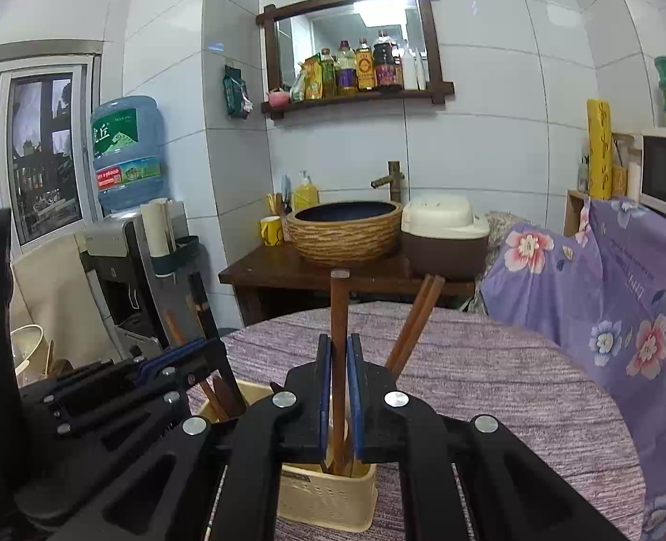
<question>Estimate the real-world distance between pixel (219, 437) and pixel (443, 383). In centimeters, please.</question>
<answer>40.0cm.</answer>
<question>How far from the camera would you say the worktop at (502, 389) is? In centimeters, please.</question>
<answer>35.0cm.</answer>
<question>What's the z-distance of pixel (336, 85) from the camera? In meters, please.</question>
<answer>0.944m.</answer>
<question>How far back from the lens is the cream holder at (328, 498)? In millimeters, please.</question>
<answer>167mm.</answer>
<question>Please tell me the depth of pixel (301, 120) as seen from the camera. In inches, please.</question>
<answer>43.5in.</answer>
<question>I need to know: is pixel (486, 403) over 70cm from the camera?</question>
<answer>No.</answer>
